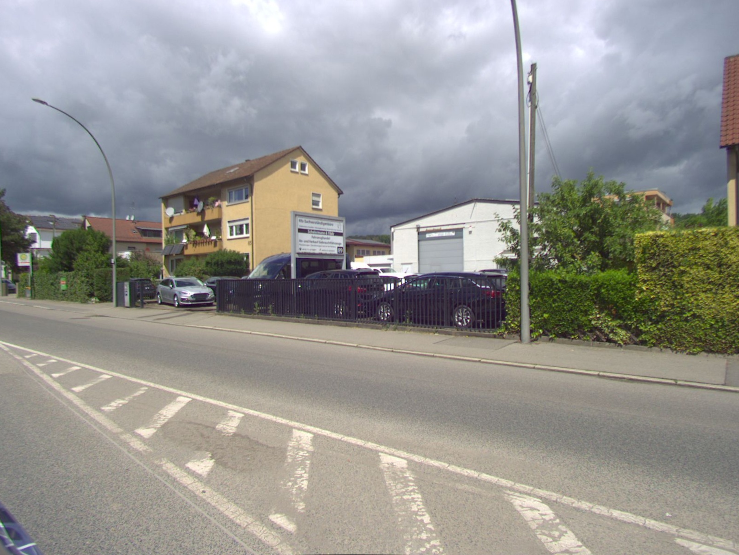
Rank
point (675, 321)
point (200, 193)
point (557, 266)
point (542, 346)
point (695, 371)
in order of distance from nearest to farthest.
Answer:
1. point (695, 371)
2. point (675, 321)
3. point (542, 346)
4. point (557, 266)
5. point (200, 193)

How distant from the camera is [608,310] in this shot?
9.36 meters

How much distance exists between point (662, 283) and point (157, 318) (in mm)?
17178

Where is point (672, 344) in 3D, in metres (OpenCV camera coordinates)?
(5.59, 1.20, 8.71)

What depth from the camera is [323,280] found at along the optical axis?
14406 millimetres

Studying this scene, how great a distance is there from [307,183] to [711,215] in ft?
205

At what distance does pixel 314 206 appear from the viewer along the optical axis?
44.6 m

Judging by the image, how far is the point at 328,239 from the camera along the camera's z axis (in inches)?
681

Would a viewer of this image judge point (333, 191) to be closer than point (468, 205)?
No

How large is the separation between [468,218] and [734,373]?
90.1 ft

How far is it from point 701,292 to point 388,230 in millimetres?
30493

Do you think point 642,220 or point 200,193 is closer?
point 642,220

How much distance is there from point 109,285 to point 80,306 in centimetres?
204

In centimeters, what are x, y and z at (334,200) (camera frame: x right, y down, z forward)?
(-332, -705, 4297)

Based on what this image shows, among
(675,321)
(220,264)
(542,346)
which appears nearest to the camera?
(675,321)

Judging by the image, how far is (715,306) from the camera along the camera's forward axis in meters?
8.27

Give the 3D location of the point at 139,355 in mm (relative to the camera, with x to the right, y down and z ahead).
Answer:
(-4580, 1512, 9017)

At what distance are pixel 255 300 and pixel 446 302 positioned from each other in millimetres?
7686

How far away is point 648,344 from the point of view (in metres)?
8.97

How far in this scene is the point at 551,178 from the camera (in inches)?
411

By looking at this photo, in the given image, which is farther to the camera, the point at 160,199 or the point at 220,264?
the point at 160,199

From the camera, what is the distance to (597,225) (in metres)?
10.7

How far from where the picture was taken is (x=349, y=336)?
11.9m
